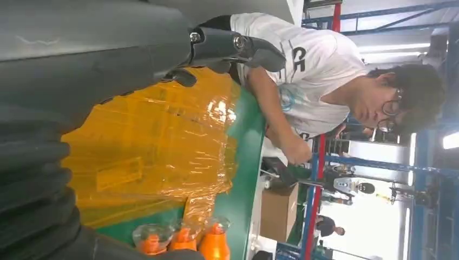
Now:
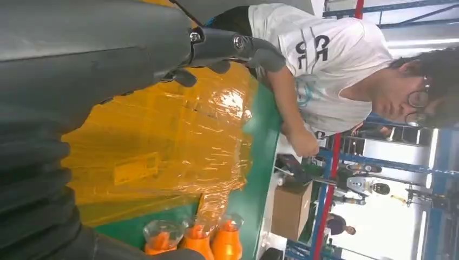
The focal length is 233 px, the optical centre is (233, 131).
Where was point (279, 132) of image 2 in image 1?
[263, 135]
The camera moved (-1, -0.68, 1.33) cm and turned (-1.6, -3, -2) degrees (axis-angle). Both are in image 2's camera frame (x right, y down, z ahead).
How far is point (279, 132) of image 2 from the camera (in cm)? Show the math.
In image 1: (263, 135)
Lens distortion: small
Corrected for the turn = (263, 135) rotated by (1.6, 3, 2) degrees = (275, 130)
Parallax in x = 275 - 279 = -4 px, too small to triangulate
Depth by eye: about 95.0 cm
